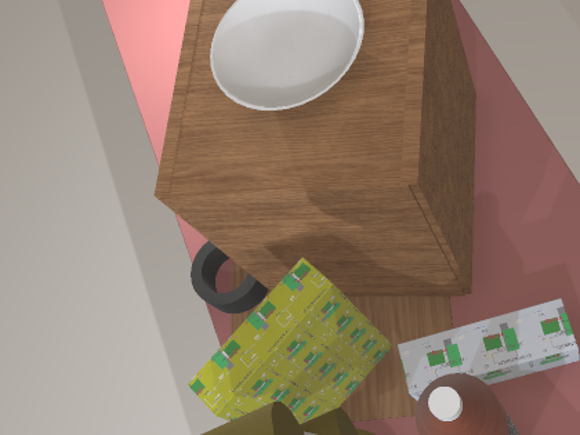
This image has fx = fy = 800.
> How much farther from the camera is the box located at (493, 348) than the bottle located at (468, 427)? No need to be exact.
It's 9 inches deeper.
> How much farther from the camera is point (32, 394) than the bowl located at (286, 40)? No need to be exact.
It's 56 inches deeper.
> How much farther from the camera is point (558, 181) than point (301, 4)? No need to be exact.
It's 8 inches deeper.
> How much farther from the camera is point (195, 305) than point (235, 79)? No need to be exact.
It's 54 inches deeper.
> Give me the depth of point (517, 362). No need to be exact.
Depth: 38 inches.
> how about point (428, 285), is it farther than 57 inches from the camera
no
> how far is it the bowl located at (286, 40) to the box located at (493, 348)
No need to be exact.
Around 18 inches, point to point.
